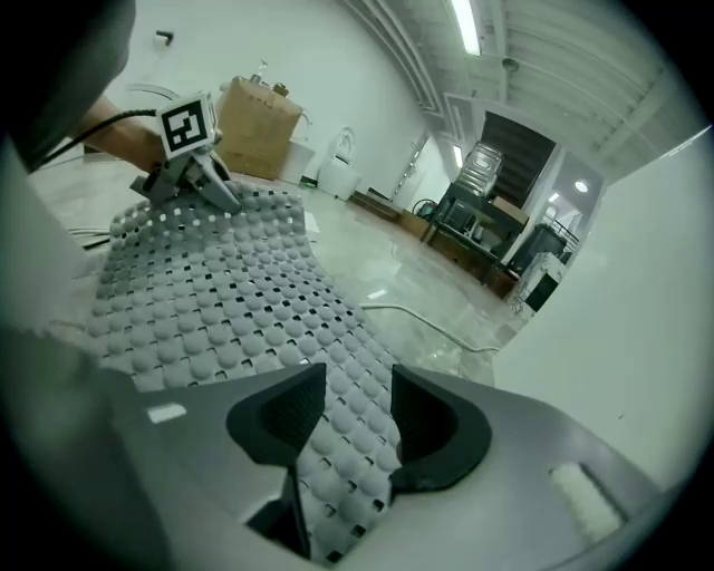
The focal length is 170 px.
camera-nearest of the spot at x=445, y=331 and the spot at x=368, y=364	the spot at x=368, y=364
farthest of the spot at x=395, y=193 and the spot at x=471, y=370	the spot at x=395, y=193
dist the spot at x=395, y=193 to the spot at x=314, y=291	410.2cm
direct distance the spot at x=471, y=370–the spot at x=368, y=364	25.8cm
